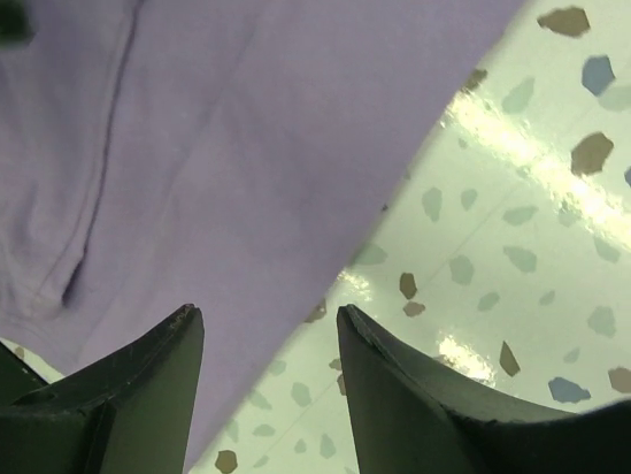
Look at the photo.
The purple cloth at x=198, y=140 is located thirteen centimetres from the end effector's fingertips.
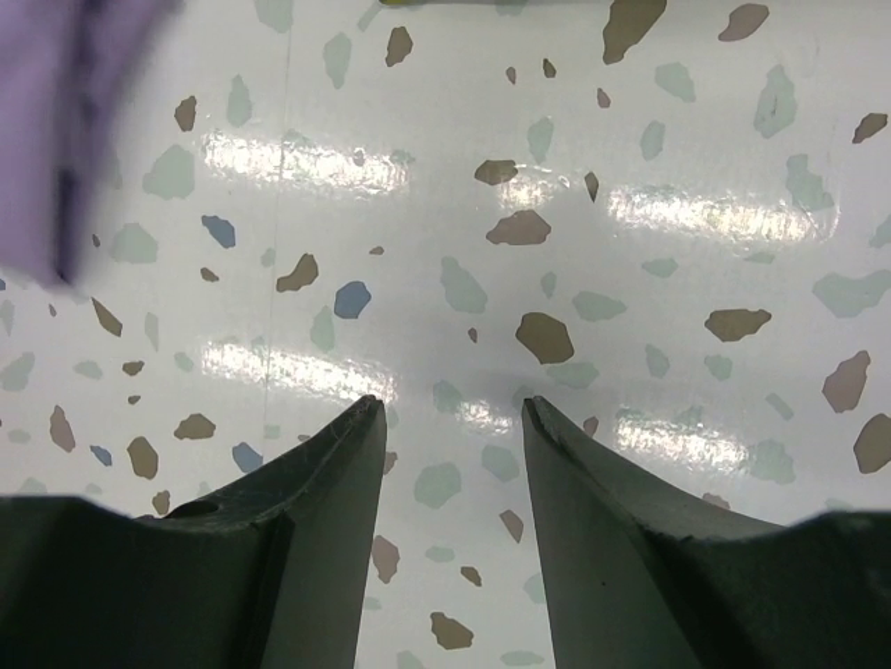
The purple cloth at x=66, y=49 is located twenty centimetres from the end effector's fingertips.
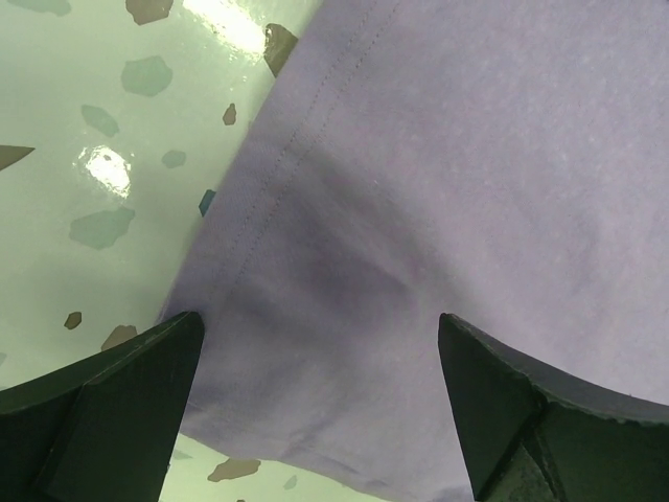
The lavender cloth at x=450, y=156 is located eight centimetres from the end effector's fingertips.
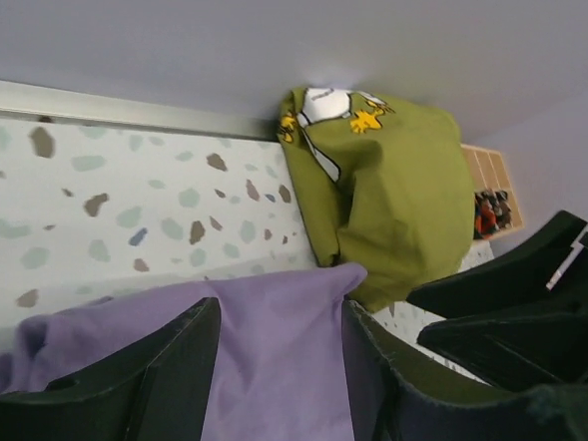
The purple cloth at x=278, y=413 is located eighteen centimetres from the end effector's fingertips.
